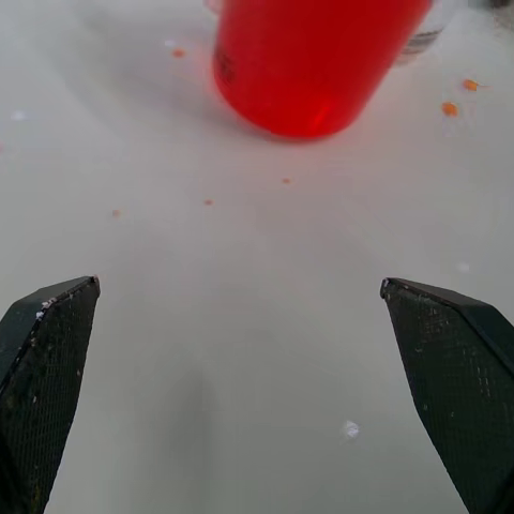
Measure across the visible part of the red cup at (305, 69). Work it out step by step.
Physical span ~ 7.7 cm
Edges: (214, 69), (388, 69)
Span in the image = 388 - 214 = 174 px
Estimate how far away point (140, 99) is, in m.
0.201
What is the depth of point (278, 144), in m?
0.201
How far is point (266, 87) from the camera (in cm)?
18.3
